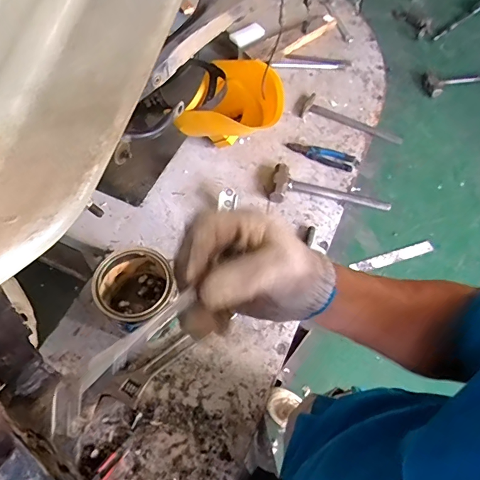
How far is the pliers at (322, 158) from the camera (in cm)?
118.5
